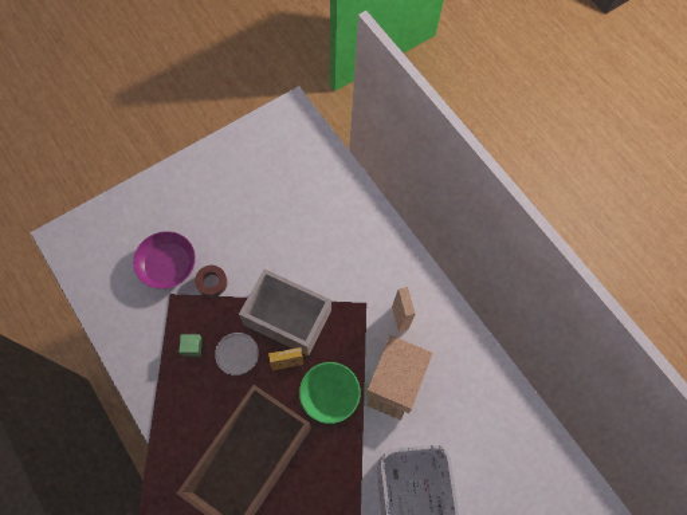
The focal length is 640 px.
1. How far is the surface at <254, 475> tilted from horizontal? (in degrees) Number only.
0
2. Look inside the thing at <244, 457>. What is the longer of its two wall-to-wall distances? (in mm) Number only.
191
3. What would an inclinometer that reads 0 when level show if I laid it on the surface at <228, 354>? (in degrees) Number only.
0
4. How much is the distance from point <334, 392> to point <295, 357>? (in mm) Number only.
109
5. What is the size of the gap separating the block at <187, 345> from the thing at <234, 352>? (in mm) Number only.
28
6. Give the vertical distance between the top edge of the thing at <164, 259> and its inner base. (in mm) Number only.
22
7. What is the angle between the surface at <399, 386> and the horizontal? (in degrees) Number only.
8
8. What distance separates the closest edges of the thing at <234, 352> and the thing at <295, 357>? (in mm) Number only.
25
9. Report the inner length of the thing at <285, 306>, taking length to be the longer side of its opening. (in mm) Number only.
121
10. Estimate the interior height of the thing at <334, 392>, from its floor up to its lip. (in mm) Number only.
45
